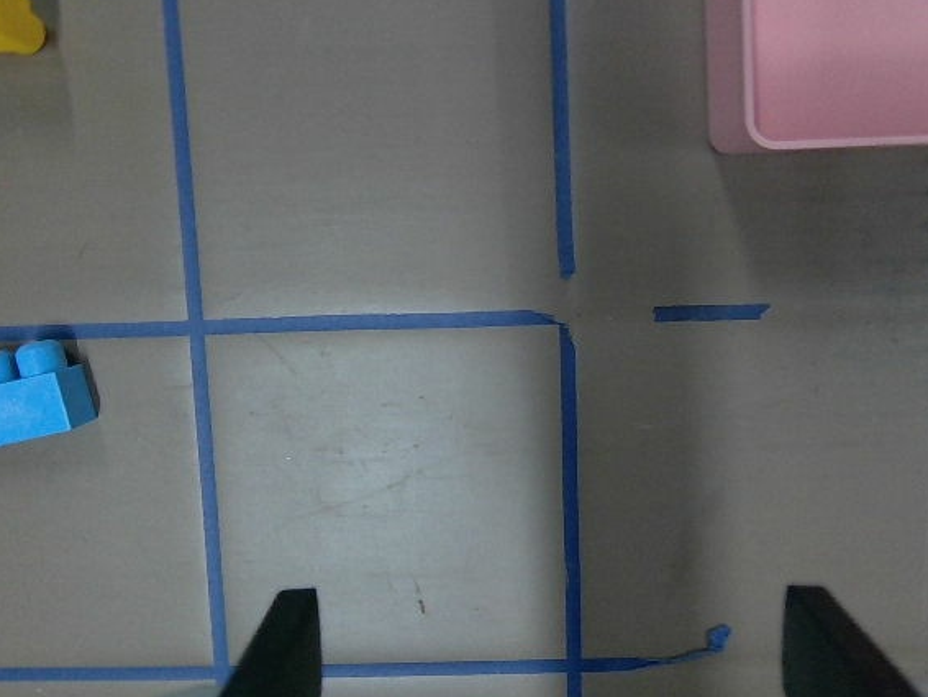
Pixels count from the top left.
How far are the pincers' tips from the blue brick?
425 mm
